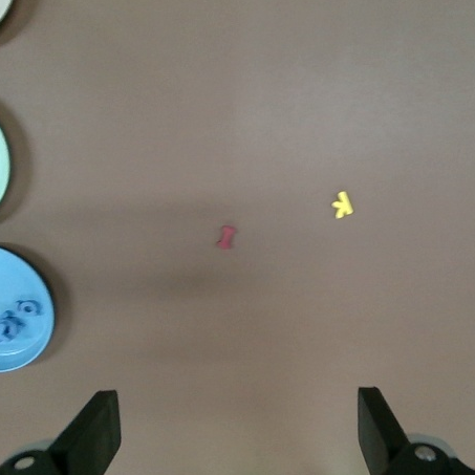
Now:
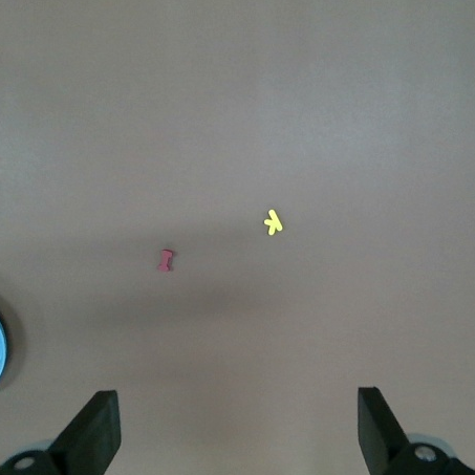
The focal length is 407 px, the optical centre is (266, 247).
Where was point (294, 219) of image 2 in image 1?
[365, 203]
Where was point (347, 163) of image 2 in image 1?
[425, 147]
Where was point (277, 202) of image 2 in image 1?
[349, 184]
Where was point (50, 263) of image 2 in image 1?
[104, 232]
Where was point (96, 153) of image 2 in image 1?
[162, 119]
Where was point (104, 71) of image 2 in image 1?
[176, 31]
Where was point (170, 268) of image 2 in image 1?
[229, 246]
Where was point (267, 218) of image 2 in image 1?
[337, 200]
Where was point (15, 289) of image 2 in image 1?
[64, 257]
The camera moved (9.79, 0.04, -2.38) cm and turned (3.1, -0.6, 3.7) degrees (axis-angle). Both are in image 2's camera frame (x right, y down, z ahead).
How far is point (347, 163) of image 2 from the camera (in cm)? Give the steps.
In image 1: (425, 147)
Lens distortion: small
Without the rotation = (425, 147) rotated by (-3.1, 0.6, -3.7) degrees = (422, 160)
Disparity in x = 422 - 347 = 75 px
Pixels from centre = 422 - 266 = 156 px
Depth = (focal length * move right - pixels from centre * move ahead) / disparity = (407 * 9.79 - 156 * (-2.38)) / 75 = (3984.53 - (-371.28)) / 75 = 4355.81 / 75 = 58.1 cm
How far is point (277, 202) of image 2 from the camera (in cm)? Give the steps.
In image 1: (349, 184)
Lens distortion: small
Without the rotation = (349, 184) rotated by (-3.1, 0.6, -3.7) degrees = (349, 201)
Disparity in x = 349 - 277 = 72 px
Pixels from centre = 349 - 266 = 83 px
Depth = (focal length * move right - pixels from centre * move ahead) / disparity = (407 * 9.79 - 83 * (-2.38)) / 72 = (3984.53 - (-197.54)) / 72 = 4182.07 / 72 = 58.1 cm
